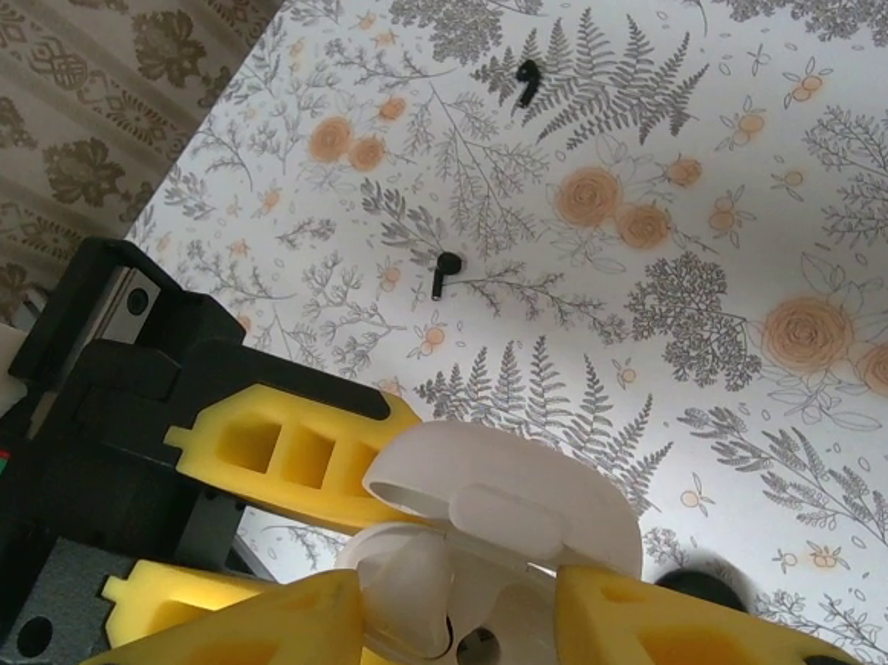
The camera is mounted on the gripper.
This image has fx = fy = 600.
- Where along the depth axis is the empty socket seen at 477,650, counting from the camera?
A. 9.5 centimeters
B. 6.4 centimeters
- A. 9.5 centimeters
- Report the horizontal and vertical correction that brings the gripper in line with the empty socket seen at 477,650.
- 0.3 centimeters right, then 0.9 centimeters down
